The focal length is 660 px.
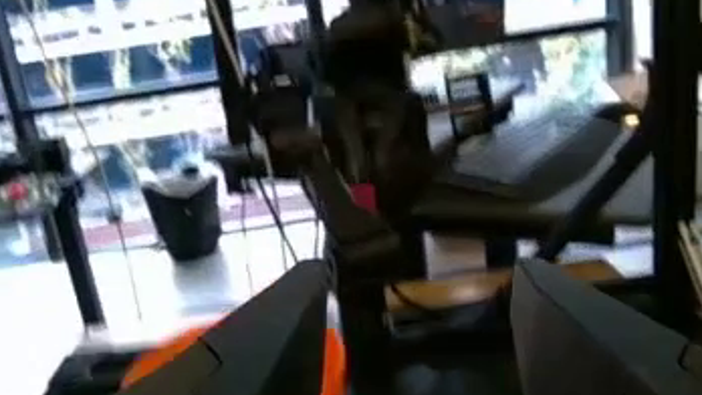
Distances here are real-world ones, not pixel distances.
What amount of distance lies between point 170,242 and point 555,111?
2.428 metres

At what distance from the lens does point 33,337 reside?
2767mm

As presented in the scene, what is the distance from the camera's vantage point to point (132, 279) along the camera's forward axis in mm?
3185

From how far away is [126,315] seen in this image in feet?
9.339

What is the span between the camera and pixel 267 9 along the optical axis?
319.4 cm

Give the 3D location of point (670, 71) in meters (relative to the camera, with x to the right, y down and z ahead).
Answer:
(0.327, -0.129, 0.669)

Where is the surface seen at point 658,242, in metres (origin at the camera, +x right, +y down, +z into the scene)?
(0.347, 0.051, 0.744)

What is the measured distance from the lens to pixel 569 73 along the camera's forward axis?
3.518m

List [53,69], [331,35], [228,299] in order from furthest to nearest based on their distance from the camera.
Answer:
[53,69]
[228,299]
[331,35]

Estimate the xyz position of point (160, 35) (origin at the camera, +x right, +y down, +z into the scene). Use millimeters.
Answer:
(-995, -845, 3354)

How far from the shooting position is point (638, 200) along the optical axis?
883mm

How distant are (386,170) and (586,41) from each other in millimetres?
3335

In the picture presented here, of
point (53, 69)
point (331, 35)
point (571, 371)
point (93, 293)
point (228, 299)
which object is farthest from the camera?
point (53, 69)

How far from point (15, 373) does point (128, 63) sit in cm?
164.6

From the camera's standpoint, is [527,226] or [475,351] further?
[527,226]

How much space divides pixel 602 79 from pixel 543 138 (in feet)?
8.608

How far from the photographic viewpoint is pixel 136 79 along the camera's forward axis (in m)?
3.406

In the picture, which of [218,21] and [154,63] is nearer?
[218,21]

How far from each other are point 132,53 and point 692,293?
315.6 centimetres

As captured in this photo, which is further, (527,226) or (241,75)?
(241,75)

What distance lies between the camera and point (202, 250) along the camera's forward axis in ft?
10.847

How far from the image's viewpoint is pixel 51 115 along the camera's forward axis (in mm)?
3395

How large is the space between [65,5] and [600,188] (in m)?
3.217
